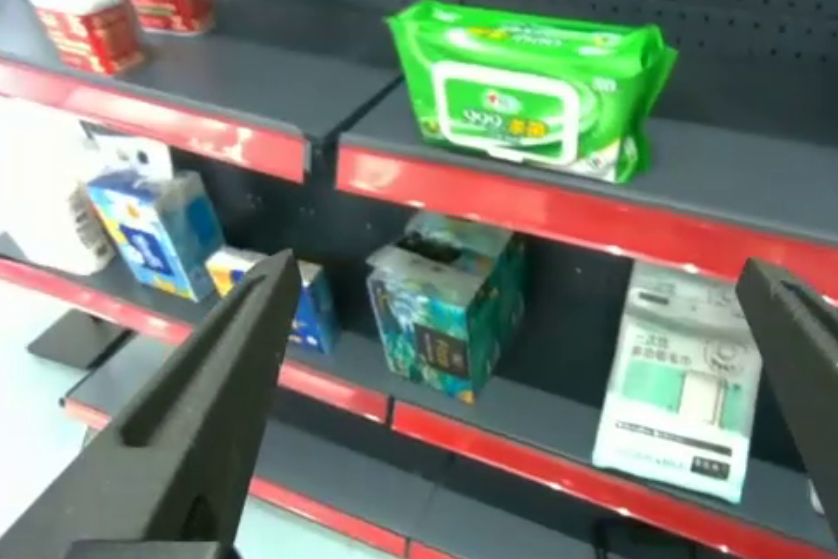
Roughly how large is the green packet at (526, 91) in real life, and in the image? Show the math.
Physical size ≈ 17.7 cm
Opposite edges: (407, 78), (651, 106)
Apparent size = √((651 − 407)² + (106 − 78)²) = 246 px
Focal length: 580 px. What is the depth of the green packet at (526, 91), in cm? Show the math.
Depth = focal length × physical size / apparent size = 580 × 17.7 / 246 = 41.7 cm
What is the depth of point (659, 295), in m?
0.70
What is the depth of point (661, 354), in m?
0.68
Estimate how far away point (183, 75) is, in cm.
55.2
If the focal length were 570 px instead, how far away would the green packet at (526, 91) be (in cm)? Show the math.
Depth = focal length × physical size / apparent size = 570 × 17.7 / 246 = 41.0 cm
